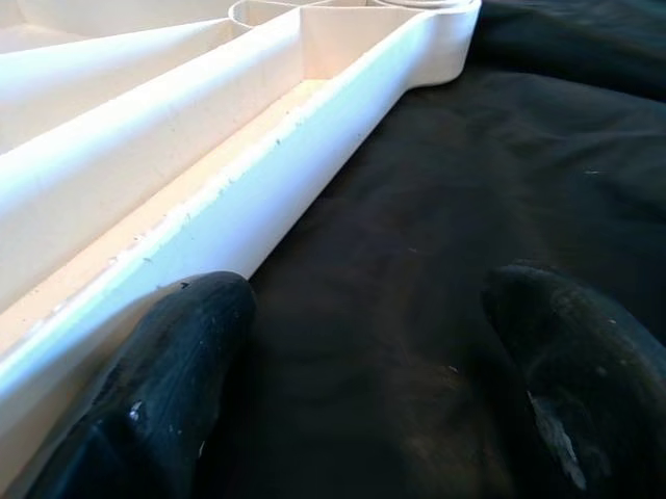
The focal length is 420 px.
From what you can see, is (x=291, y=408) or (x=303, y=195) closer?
(x=291, y=408)

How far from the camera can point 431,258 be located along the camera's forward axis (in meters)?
0.134

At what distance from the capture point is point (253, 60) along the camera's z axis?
0.189 meters

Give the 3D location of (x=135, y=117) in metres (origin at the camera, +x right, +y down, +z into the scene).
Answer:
(-0.063, -0.041, 0.135)

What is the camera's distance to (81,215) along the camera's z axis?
122mm

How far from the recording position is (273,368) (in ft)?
0.341

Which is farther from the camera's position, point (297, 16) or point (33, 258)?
point (297, 16)

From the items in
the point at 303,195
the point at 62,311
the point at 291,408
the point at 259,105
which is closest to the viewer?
the point at 62,311

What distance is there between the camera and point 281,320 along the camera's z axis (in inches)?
4.57

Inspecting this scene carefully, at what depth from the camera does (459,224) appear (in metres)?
0.149

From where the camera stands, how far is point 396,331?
4.43 inches

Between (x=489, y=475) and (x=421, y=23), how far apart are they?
0.185 metres

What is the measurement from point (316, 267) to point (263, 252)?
0.060ft

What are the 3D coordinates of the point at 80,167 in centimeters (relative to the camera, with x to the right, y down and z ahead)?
(-7.3, -2.2, 12.1)

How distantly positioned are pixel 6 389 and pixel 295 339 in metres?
0.062

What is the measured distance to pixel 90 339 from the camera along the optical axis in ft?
0.241

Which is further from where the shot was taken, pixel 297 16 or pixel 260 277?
pixel 297 16

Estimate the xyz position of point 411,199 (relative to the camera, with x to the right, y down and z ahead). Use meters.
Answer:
(0.032, -0.017, 0.163)

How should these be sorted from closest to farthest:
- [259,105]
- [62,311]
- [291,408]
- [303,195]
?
[62,311] < [291,408] < [303,195] < [259,105]

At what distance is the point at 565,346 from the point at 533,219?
90mm

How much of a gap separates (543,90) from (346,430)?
221 millimetres

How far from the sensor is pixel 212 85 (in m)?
0.167

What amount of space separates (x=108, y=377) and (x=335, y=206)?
0.354 feet
